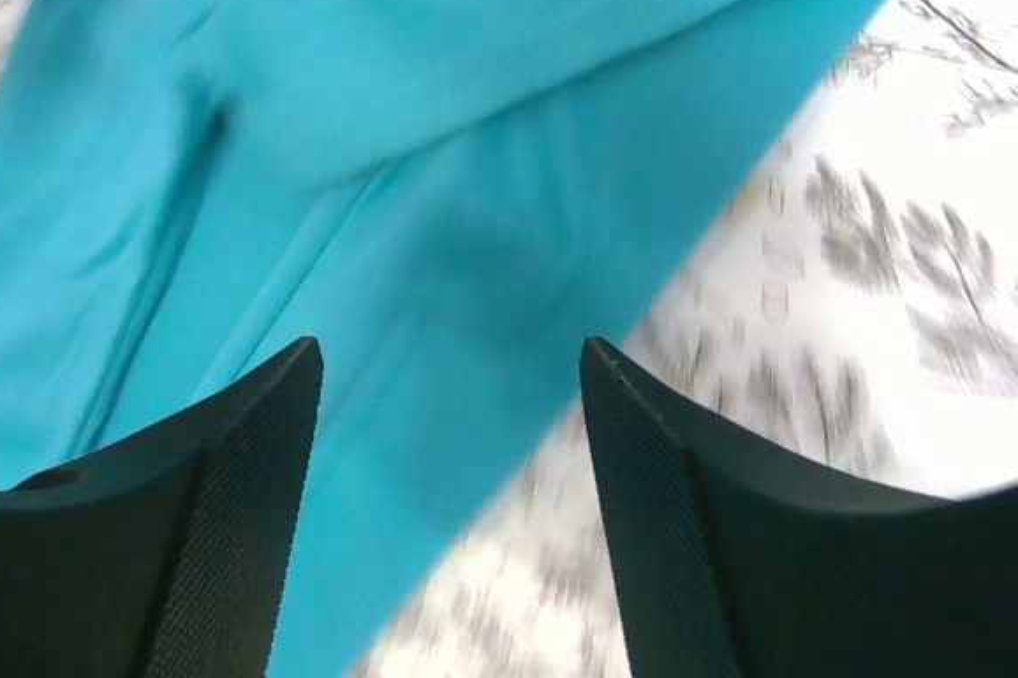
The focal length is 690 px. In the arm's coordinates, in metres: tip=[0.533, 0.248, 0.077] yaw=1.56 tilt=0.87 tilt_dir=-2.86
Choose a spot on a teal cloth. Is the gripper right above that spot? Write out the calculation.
Teal cloth: pixel (416, 101)
Where the gripper would land: (502, 325)
Gap right in the image ≈ -0.021 m
Gap up in the image ≈ 0.060 m
Image right, in the arm's axes = (cos(yaw), sin(yaw)) = (cos(1.56), sin(1.56)) = (0.011, 1.000)
Image up, in the arm's axes = (-sin(yaw), cos(yaw)) = (-1.000, 0.011)
Move = gap right × image right + gap up × image up = -0.021 × (0.011, 1.000) + 0.060 × (-1.000, 0.011) = (-0.060, -0.020) m
Target = tip + move = (0.533, 0.248) + (-0.060, -0.020) = (0.473, 0.228) m
Distance to move = √((-0.060)² + (-0.020)²) = 0.063 m
Lined up (within 0.02 m)? 0.063 ≥ 0.02, so no
